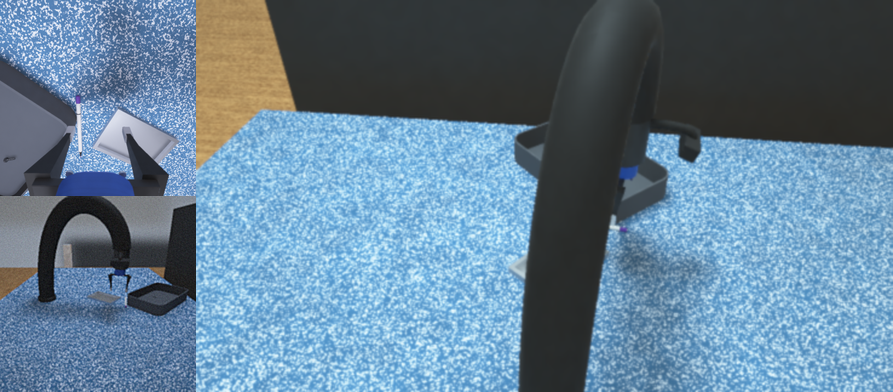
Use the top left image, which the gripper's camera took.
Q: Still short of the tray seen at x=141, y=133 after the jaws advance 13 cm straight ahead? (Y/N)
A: N
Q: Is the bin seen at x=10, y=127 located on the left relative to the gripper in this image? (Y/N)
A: Y
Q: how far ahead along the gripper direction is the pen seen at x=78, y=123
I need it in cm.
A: about 6.2 cm
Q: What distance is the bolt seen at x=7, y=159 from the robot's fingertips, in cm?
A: about 23.0 cm
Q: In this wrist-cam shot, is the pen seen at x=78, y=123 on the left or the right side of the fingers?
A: left
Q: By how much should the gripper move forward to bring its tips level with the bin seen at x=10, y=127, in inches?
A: about 2.5 in
